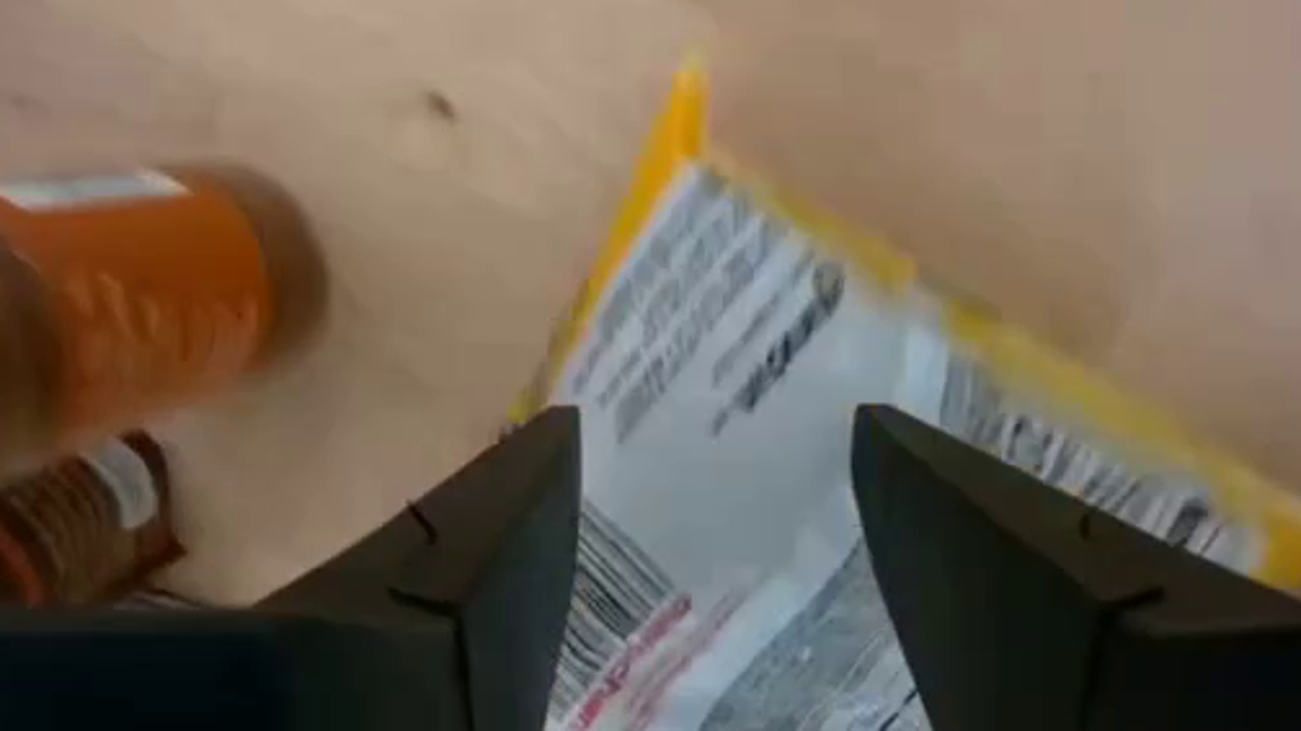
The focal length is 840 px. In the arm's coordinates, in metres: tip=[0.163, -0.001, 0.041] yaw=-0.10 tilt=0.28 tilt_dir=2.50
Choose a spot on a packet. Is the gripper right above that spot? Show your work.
Packet: pixel (798, 458)
Going straight down, the gripper lands at: (725, 407)
Gap right in the image ≈ 0.010 m
Gap up in the image ≈ -0.007 m
Image right, in the arm's axes = (cos(yaw), sin(yaw)) = (cos(-0.10), sin(-0.10)) = (0.995, -0.100)
Image up, in the arm's axes = (-sin(yaw), cos(yaw)) = (0.100, 0.995)
Move = gap right × image right + gap up × image up = 0.010 × (0.995, -0.100) + (-0.007) × (0.100, 0.995) = (0.009, -0.008) m
New position = tip + move = (0.163, -0.001) + (0.009, -0.008) = (0.172, -0.009) m
Distance to move = √(0.009² + (-0.008)²) = 0.012 m
Lined up (within 0.02 m)? 0.012 < 0.02, so yes
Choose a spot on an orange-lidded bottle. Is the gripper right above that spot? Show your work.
Orange-lidded bottle: pixel (89, 303)
Going straight down, the gripper lands at: (725, 407)
Gap right in the image ≈ -0.091 m
Gap up in the image ≈ 0.014 m
Image right, in the arm's axes = (cos(yaw), sin(yaw)) = (cos(-0.10), sin(-0.10)) = (0.995, -0.100)
Image up, in the arm's axes = (-sin(yaw), cos(yaw)) = (0.100, 0.995)
Move = gap right × image right + gap up × image up = -0.091 × (0.995, -0.100) + 0.014 × (0.100, 0.995) = (-0.089, 0.023) m
New position = tip + move = (0.163, -0.001) + (-0.089, 0.023) = (0.074, 0.022) m
Distance to move = √((-0.089)² + 0.023²) = 0.092 m
Lined up (within 0.02 m)? 0.092 ≥ 0.02, so no
